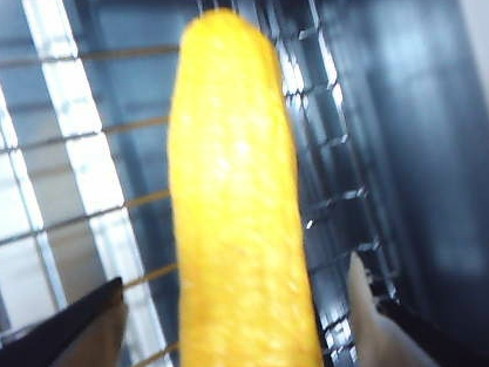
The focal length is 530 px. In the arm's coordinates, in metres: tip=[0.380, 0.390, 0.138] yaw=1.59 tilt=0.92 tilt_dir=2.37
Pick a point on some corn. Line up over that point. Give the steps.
Corn: pixel (239, 263)
Going straight down, the gripper lands at: (242, 291)
Gap right in the picture ≈ -0.003 m
Gap up in the picture ≈ 0.006 m
Picture right, in the arm's axes = (cos(yaw), sin(yaw)) = (cos(1.59), sin(1.59)) = (-0.019, 1.000)
Picture up, in the arm's axes = (-sin(yaw), cos(yaw)) = (-1.000, -0.019)
Move = gap right * picture right + gap up * picture up = -0.003 * (-0.019, 1.000) + 0.006 * (-1.000, -0.019) = (-0.006, -0.003) m
Goal = tip + move = (0.380, 0.390) + (-0.006, -0.003) = (0.374, 0.387) m
Length of the move = sqrt((-0.006)^2 + (-0.003)^2) = 0.007 m
Lined up before the move (within 0.02 m)? 0.007 < 0.02, so yes
